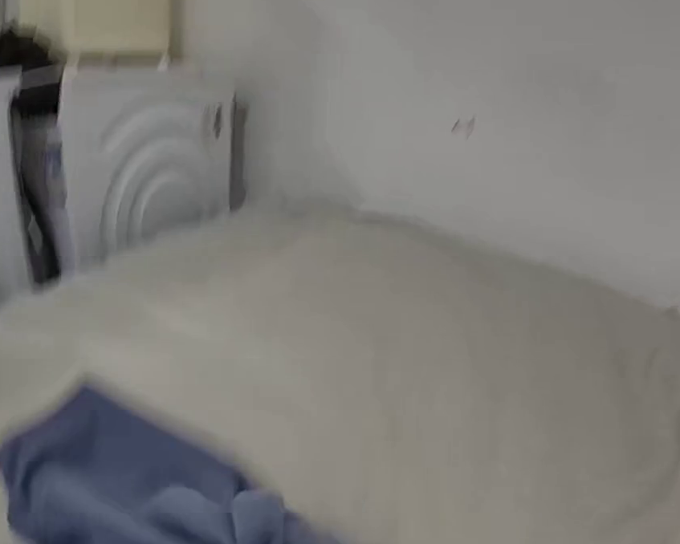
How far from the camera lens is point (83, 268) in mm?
819

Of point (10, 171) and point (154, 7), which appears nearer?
point (10, 171)

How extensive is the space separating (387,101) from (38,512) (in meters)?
1.156

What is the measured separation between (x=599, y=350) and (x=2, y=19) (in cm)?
188.9

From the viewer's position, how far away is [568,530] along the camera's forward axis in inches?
12.64

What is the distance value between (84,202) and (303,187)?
2.187 feet

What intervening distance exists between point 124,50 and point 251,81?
380 millimetres

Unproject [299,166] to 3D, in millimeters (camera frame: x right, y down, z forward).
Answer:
(-111, -309, 1317)

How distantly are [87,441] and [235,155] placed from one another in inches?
46.95

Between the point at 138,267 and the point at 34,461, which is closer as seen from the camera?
the point at 34,461

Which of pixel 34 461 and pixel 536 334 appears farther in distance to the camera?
pixel 536 334

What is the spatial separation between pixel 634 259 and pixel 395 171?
2.114 ft

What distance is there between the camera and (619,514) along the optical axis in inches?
13.39

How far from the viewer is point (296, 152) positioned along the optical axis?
130.6 cm

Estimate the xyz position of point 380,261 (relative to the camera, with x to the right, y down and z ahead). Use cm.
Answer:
(7.4, -2.0, 82.9)

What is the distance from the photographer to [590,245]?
1.038m

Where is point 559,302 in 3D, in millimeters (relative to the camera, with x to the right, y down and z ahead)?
(403, 42, 790)

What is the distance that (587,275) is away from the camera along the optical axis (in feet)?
3.464

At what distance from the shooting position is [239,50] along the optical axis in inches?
50.35

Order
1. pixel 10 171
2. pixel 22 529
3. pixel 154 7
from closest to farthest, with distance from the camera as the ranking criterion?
pixel 22 529 → pixel 10 171 → pixel 154 7

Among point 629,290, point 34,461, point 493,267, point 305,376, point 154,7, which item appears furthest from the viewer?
point 154,7

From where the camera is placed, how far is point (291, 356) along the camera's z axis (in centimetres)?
50.6

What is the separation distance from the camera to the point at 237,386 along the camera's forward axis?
1.460ft
